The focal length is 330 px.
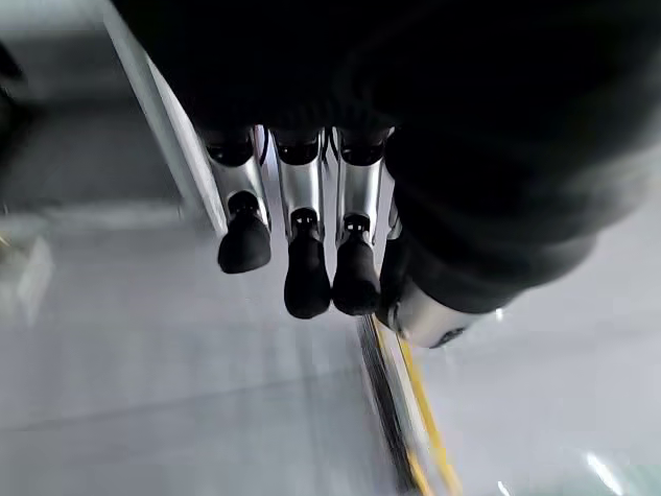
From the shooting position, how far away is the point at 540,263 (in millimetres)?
65

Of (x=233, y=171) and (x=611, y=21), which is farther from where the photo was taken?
(x=233, y=171)

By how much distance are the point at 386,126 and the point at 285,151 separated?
7.2 cm

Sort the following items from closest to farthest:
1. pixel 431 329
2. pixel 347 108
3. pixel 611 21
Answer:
1. pixel 611 21
2. pixel 347 108
3. pixel 431 329

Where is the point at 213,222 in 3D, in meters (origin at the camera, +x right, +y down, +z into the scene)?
(-0.307, -0.065, 0.873)

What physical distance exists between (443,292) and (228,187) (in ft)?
0.291

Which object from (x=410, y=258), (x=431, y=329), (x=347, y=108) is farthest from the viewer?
(x=431, y=329)

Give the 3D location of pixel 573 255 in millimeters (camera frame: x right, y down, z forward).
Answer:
(48, 2, 64)

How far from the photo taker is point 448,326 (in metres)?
0.107

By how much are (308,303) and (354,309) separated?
18 mm

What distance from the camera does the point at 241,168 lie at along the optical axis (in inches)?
4.87

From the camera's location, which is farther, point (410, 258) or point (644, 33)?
point (410, 258)

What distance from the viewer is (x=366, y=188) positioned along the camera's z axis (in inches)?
5.31

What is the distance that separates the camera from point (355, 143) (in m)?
0.117

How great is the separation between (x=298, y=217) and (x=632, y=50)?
124mm

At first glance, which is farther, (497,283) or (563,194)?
(497,283)

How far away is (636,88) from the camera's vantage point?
0.135ft

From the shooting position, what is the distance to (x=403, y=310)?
11.6 centimetres

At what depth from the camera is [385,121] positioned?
0.212 ft

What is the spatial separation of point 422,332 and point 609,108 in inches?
3.48

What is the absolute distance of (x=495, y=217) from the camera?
6.0 cm

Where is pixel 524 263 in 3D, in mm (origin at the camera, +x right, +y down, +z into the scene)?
(39, 3, 66)

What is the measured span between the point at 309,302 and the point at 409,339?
0.138ft
